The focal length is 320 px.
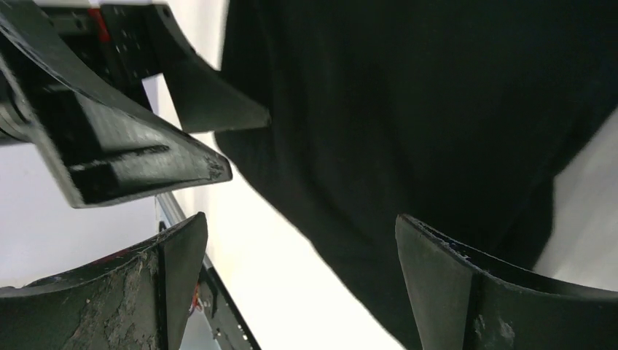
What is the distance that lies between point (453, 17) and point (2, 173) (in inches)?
31.80

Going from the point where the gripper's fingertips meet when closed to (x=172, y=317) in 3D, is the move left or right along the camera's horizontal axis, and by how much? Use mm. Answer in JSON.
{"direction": "left", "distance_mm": 44}

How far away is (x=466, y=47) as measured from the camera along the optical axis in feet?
0.455

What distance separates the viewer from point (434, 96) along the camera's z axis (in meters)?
0.154

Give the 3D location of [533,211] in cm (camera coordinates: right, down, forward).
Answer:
(9.6, 1.5, 13.3)

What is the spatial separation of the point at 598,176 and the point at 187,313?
0.166 meters

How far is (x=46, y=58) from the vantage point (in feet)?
0.454

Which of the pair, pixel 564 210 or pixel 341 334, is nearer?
pixel 564 210

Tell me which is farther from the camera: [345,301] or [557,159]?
[345,301]

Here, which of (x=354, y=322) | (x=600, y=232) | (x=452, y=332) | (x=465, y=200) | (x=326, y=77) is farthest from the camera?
(x=354, y=322)

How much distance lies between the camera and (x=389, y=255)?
199mm

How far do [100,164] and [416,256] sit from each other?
165 millimetres

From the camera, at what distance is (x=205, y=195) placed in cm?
49.1

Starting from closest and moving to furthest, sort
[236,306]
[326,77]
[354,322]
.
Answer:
1. [326,77]
2. [354,322]
3. [236,306]

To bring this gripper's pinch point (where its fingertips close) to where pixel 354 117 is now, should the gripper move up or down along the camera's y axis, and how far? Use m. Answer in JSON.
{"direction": "up", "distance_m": 0.058}

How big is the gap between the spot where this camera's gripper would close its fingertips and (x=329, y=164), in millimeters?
77

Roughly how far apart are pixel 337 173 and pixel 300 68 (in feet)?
0.262

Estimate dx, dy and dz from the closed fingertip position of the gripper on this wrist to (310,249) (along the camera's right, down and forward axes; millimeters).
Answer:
(5, 44, 133)

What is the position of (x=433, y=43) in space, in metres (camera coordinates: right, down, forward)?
(0.060, -0.064, 0.150)

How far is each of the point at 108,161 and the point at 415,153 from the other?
16.5 cm

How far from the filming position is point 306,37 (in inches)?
8.50

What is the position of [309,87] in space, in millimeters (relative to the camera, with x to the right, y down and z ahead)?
(0, -64, 223)

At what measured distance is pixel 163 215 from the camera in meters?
0.765

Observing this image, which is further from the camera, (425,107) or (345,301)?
(345,301)

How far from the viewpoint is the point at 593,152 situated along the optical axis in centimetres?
11.7

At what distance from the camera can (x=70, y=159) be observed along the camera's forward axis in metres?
0.159
